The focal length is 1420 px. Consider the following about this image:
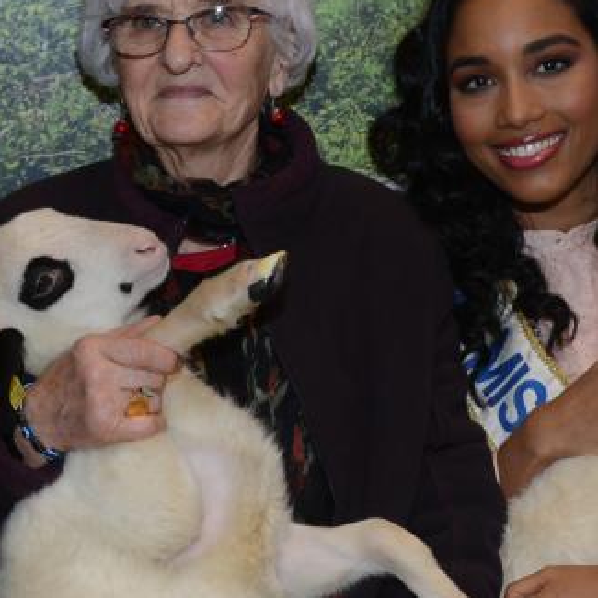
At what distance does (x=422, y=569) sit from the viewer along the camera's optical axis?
2718 millimetres

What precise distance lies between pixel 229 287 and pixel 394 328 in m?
0.77

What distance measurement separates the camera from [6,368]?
2.74m

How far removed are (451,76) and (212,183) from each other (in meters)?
0.66

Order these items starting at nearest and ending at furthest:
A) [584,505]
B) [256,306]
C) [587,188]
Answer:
1. [256,306]
2. [584,505]
3. [587,188]

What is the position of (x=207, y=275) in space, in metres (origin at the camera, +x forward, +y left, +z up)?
(3.21, 0.21, 0.05)

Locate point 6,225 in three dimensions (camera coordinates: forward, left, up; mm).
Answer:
(2900, 602, 152)

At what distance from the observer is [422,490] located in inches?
125

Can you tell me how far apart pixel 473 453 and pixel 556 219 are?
734mm

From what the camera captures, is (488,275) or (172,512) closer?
(172,512)

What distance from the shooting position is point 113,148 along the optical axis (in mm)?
3762

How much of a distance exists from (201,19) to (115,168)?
406mm

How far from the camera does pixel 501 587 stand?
2.99m

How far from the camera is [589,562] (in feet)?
9.94

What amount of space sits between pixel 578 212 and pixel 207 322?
4.48 ft

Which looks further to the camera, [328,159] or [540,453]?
[328,159]

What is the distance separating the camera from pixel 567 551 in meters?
3.05

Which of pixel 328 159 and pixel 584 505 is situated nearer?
pixel 584 505

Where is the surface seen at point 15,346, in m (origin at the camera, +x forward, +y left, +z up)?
(2.76, 0.56, -0.09)

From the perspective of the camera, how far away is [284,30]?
3443mm

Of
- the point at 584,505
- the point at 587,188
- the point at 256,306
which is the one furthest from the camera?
the point at 587,188

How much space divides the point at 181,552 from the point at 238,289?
0.54 metres

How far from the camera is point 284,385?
126 inches
